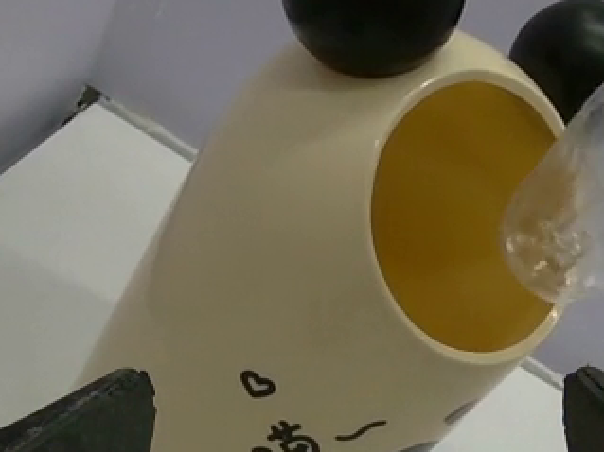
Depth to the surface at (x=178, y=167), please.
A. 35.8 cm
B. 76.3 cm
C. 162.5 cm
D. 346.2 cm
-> B. 76.3 cm
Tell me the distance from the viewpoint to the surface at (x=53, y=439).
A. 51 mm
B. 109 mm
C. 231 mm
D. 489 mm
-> B. 109 mm
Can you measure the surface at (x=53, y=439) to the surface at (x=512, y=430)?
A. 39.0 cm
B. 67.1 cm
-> B. 67.1 cm
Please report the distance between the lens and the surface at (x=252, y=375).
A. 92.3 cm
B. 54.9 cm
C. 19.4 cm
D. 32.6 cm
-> D. 32.6 cm
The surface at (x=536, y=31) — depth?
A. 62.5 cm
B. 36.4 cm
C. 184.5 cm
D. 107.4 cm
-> B. 36.4 cm
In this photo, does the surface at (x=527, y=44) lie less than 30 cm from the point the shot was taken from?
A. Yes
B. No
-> B. No
